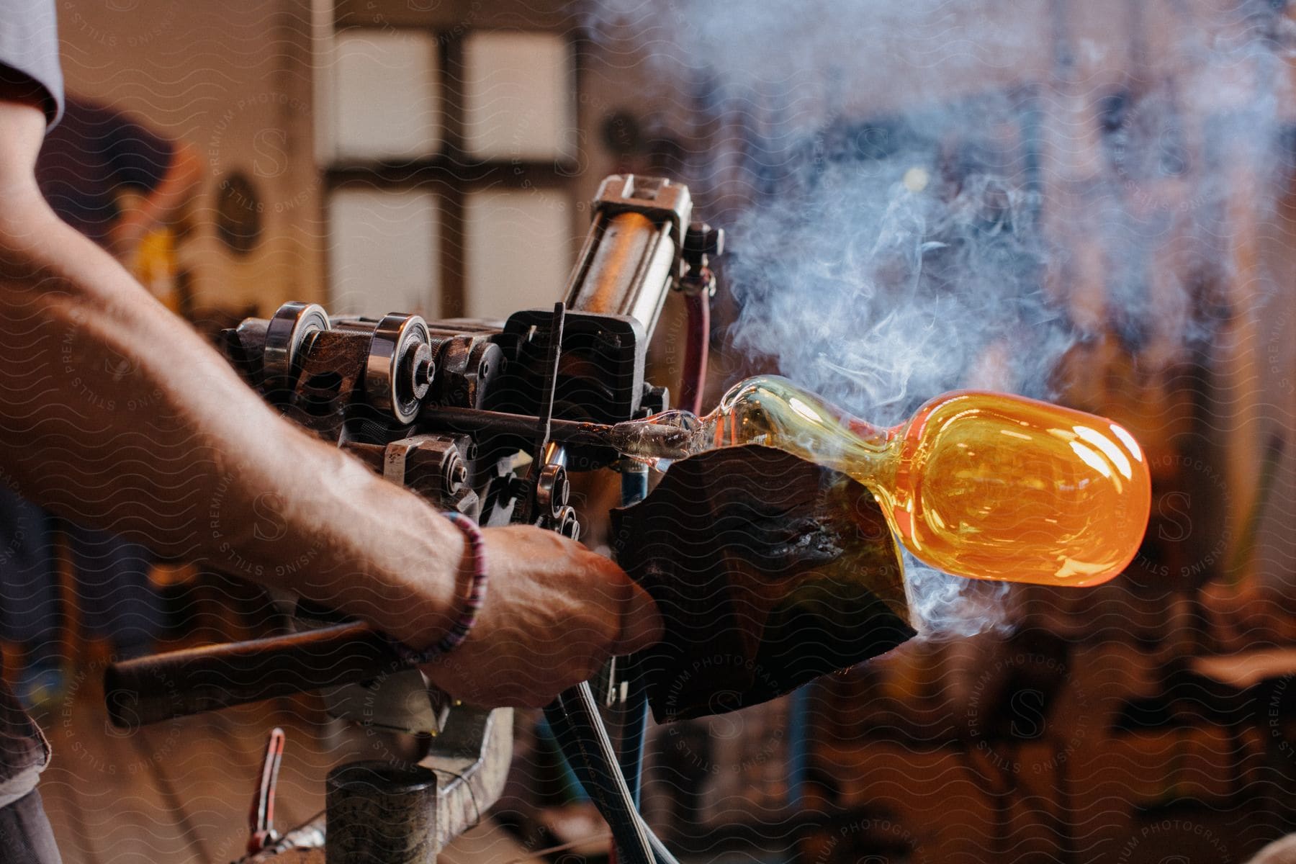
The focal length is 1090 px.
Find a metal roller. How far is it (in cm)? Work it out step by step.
Location: (399, 366)
Edges: (397, 421), (403, 314)
Size in the image = √((403 - 397)² + (421 - 314)²) = 107 px
Physical size ≈ 5.2 cm
Distance = focal length × physical size / size in the image = 1090 × 5.2 / 107 = 53.0 cm
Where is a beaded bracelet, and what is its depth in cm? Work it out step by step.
Location: (468, 604)
Edges: (425, 662), (481, 531)
Size in the image = √((481 - 425)² + (662 - 531)²) = 142 px
Physical size ≈ 6.3 cm
Distance = focal length × physical size / size in the image = 1090 × 6.3 / 142 = 48.4 cm
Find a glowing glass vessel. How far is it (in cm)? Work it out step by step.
Location: (952, 473)
Edges: (617, 426), (1146, 515)
Size in the image = √((1146 - 617)² + (515 - 426)²) = 536 px
Physical size ≈ 24.2 cm
Distance = focal length × physical size / size in the image = 1090 × 24.2 / 536 = 49.2 cm
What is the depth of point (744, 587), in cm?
52.1
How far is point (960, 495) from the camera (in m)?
0.49
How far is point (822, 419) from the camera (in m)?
0.56
